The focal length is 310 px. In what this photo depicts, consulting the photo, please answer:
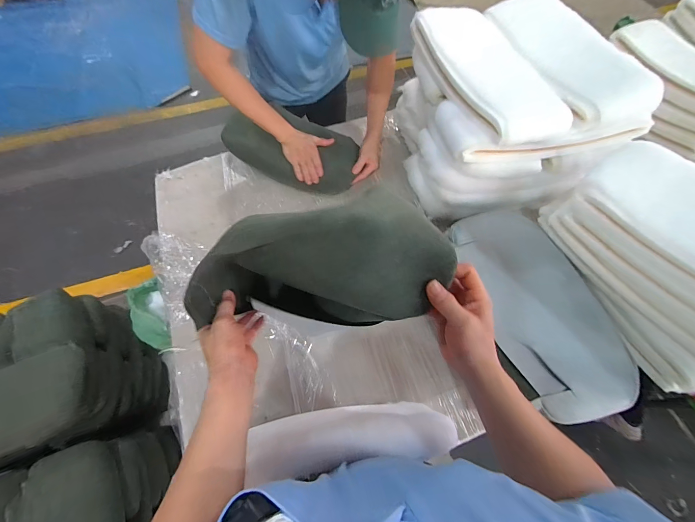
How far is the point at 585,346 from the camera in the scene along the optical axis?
2.087 feet

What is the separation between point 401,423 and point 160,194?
930mm

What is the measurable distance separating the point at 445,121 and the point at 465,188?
16.9 cm

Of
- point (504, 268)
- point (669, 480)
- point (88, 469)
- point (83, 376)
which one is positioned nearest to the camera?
point (504, 268)

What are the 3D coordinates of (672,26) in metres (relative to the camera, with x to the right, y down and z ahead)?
(1.100, -0.793, 1.050)

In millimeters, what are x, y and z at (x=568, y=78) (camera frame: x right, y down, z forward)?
(616, -509, 865)

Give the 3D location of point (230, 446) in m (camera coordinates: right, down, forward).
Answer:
(-0.145, 0.230, 0.385)

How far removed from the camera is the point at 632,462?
125.8 cm

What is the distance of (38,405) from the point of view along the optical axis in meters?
0.87

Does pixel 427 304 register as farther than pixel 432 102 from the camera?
No

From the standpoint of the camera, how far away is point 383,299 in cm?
39.0

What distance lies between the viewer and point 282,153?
94.3 cm

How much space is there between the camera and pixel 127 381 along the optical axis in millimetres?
1073

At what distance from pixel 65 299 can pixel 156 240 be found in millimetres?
461

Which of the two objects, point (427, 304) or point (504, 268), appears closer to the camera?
point (427, 304)

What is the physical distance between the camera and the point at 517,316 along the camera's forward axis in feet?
2.20

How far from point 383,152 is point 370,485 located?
92.5 cm

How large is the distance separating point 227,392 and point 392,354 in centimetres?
41.2

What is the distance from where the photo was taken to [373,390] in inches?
27.20

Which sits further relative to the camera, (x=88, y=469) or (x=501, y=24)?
(x=501, y=24)

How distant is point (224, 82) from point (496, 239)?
0.79 meters

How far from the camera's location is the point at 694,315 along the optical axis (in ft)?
1.79

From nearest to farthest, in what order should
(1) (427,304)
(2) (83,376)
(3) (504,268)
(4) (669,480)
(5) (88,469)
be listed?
(1) (427,304), (3) (504,268), (5) (88,469), (2) (83,376), (4) (669,480)
